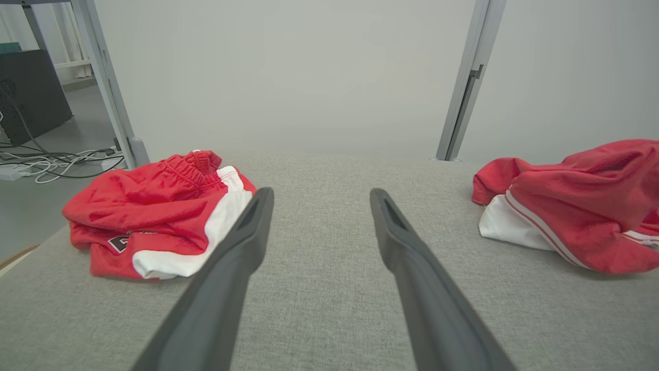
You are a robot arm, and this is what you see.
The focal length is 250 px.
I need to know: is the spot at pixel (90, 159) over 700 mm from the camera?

yes

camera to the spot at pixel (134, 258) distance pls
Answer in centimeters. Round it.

I'd estimate 19 cm.

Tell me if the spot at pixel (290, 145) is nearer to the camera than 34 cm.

no

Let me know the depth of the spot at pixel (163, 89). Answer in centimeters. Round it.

About 73 cm from the camera.

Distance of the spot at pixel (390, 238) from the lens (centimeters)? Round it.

About 8 cm.

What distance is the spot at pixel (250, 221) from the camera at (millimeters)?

Its depth is about 84 mm.

